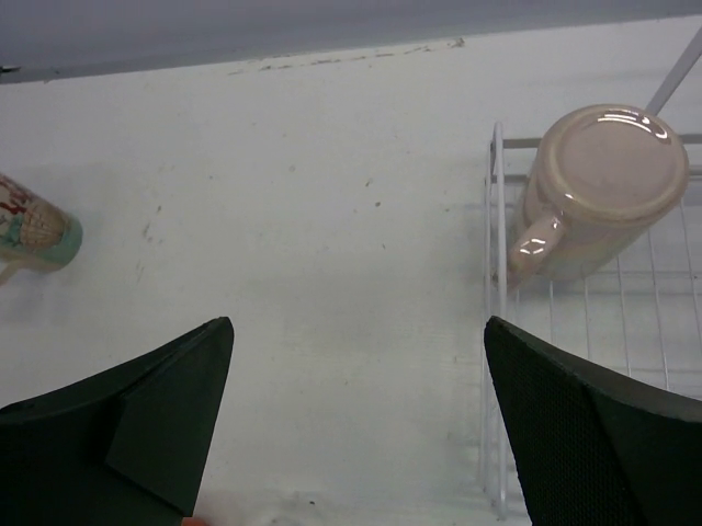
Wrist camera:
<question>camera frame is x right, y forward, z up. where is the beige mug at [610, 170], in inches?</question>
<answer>5.7, 9.7, 2.3</answer>
